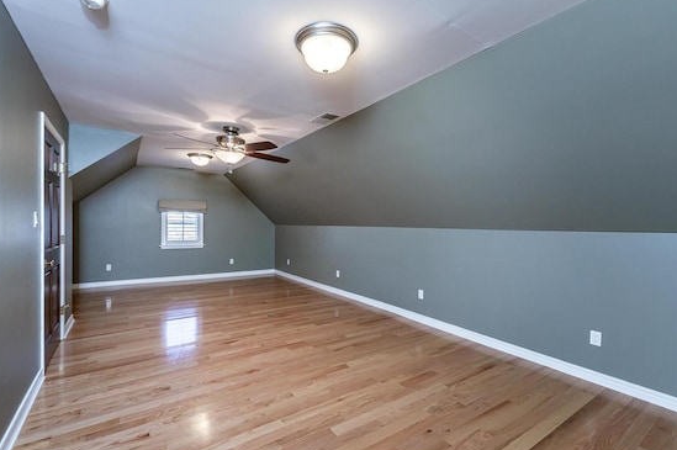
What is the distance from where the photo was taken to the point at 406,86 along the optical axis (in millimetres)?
2578

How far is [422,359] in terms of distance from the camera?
2.98 metres

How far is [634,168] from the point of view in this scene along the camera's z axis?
82.7 inches

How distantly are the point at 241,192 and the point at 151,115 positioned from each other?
4103 mm

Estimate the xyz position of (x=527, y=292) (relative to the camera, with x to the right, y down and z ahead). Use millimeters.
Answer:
(1827, 660, 3115)

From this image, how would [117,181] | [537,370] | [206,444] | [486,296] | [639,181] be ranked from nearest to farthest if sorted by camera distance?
[206,444] → [639,181] → [537,370] → [486,296] → [117,181]

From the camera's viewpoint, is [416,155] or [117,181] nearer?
[416,155]

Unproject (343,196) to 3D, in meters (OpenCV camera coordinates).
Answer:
(0.07, -0.40, 4.65)

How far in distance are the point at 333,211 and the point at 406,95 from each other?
281 centimetres

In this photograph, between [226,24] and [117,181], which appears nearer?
[226,24]

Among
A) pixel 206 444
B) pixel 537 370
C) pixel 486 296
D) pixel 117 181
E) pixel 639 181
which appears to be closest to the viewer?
pixel 206 444

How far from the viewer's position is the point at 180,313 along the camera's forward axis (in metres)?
4.34

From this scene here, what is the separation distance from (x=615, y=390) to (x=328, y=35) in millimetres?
3285

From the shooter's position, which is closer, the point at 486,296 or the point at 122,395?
the point at 122,395

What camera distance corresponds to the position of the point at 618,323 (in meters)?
2.54

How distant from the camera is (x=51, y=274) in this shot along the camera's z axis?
2.89m

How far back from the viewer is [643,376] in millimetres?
2392

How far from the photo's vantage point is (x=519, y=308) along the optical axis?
3158 millimetres

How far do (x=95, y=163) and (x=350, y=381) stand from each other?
12.8 feet

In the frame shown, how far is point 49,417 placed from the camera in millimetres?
1998

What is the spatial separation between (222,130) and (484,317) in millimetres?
3553

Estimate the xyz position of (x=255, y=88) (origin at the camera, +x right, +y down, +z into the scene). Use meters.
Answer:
(-0.67, -1.11, 2.64)

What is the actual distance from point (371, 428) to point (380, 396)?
384 millimetres
